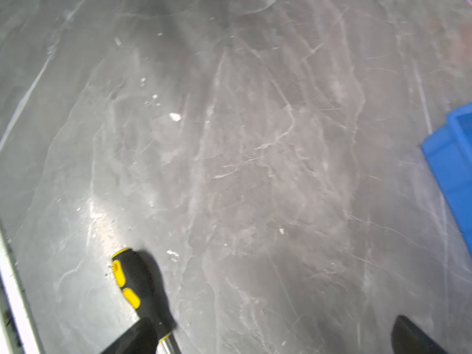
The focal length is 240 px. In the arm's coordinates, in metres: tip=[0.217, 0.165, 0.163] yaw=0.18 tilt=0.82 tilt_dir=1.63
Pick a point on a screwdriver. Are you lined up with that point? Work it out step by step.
Screwdriver: pixel (130, 268)
Where the gripper would land if it went straight down: (246, 301)
Gap right in the image ~ -0.106 m
Gap up in the image ~ 0.028 m
Image right, in the arm's axes = (cos(yaw), sin(yaw)) = (cos(0.18), sin(0.18)) = (0.984, 0.179)
Image up, in the arm's axes = (-sin(yaw), cos(yaw)) = (-0.179, 0.984)
Move = gap right * image right + gap up * image up = -0.106 * (0.984, 0.179) + 0.028 * (-0.179, 0.984) = (-0.109, 0.009) m
Goal = tip + move = (0.217, 0.165) + (-0.109, 0.009) = (0.108, 0.174) m
Distance to move = sqrt((-0.109)**2 + 0.009**2) = 0.109 m
Lined up (within 0.02 m)? 0.109 >= 0.02, so no
